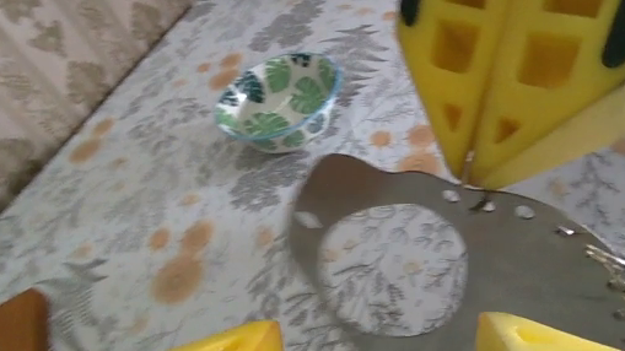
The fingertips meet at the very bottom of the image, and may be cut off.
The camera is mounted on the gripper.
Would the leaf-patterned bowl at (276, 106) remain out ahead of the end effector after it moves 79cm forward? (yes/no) No.
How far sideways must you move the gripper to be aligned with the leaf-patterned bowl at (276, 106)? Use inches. left 3.9
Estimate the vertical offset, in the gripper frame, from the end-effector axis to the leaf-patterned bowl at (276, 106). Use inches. down 3.5
